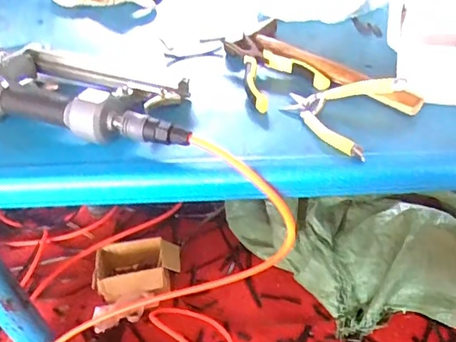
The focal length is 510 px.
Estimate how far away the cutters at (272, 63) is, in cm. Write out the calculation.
Opposite edges: (224, 39), (263, 113)
True span across the line of sight ≈ 10.8 cm
Span in the image = sqrt((263 - 224)^2 + (113 - 39)^2) = 84 px
Depth = focal length * true span / span in the image = 510 * 10.8 / 84 = 65.6 cm
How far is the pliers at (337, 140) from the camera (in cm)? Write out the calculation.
Opposite edges: (282, 108), (365, 160)
True span across the line of sight ≈ 11.2 cm
Span in the image = sqrt((365 - 282)^2 + (160 - 108)^2) = 98 px
Depth = focal length * true span / span in the image = 510 * 11.2 / 98 = 58.3 cm
